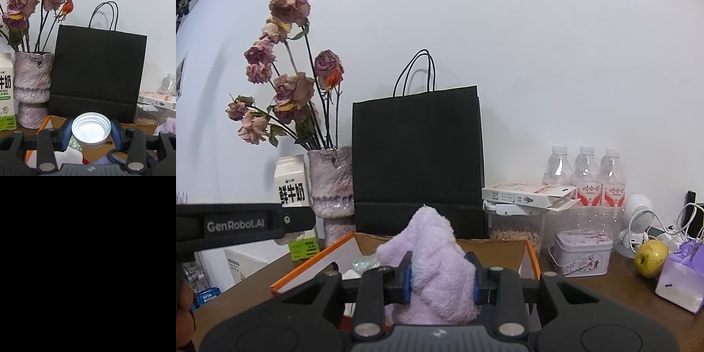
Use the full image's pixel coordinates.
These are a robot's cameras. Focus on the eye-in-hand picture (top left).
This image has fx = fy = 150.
Depth to the white cap @ [91, 131], please. In centimetres, please. Digits only. 14.0
the white cap @ [91, 131] how wide
In centimetres, please. Digits only. 3.7
depth from camera for the milk carton @ [2, 92]
In centimetres, please. Digits only. 38.3
